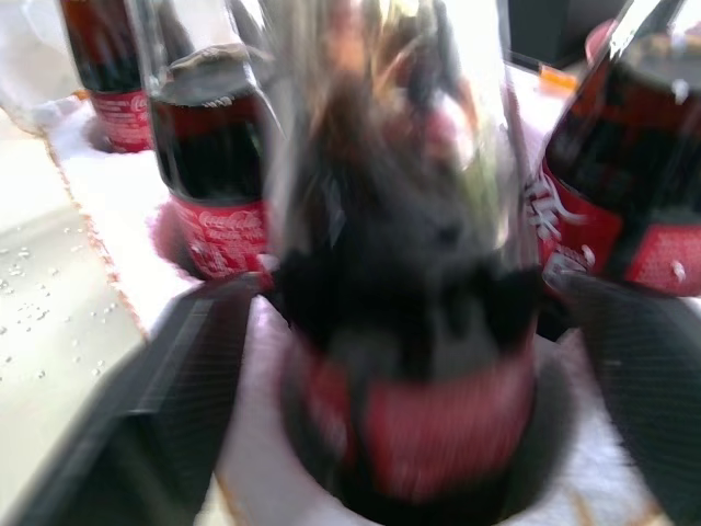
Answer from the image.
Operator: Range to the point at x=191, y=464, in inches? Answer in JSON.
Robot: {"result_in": 2.5}
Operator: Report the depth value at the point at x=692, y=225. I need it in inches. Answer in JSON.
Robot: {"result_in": 3.9}
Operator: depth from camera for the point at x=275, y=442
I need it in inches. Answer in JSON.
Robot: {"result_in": 3.1}
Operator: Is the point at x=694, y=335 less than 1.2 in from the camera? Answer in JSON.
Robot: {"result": false}
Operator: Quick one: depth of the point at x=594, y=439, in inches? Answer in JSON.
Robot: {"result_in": 3.1}
